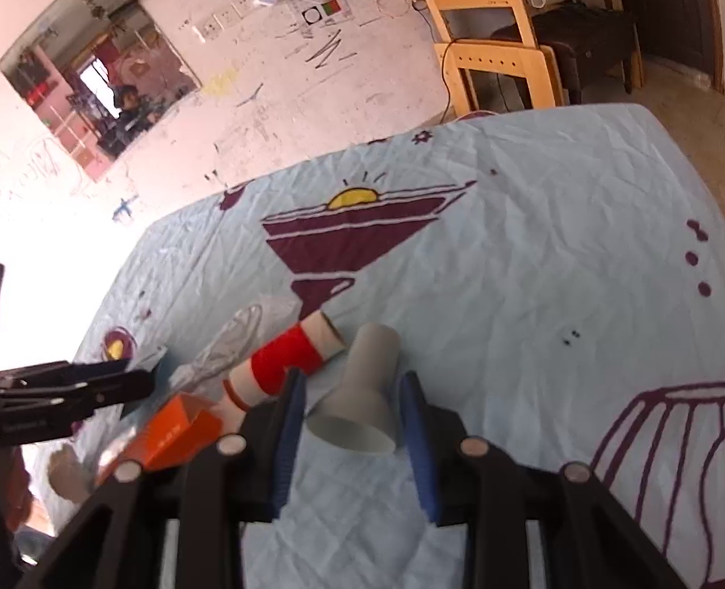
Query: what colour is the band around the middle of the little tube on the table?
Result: bright red
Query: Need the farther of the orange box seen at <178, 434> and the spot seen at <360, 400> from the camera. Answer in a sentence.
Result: In this photo, of the orange box seen at <178, 434> and the spot seen at <360, 400>, the more distant one is the orange box.
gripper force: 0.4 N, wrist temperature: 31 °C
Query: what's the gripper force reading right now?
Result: the gripper force is reading 0.4 N.
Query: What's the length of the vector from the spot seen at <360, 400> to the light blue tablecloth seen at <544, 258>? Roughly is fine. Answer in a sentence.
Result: The straight-line distance between the spot seen at <360, 400> and the light blue tablecloth seen at <544, 258> is 10 cm.
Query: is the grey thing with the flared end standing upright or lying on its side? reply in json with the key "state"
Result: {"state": "lying on its side"}
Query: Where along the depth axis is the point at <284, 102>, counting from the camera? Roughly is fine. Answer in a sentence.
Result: The photo places the point at <284, 102> at a depth of 128 cm.
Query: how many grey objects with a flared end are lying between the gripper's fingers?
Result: there's one grey object with a flared end between the fingers.
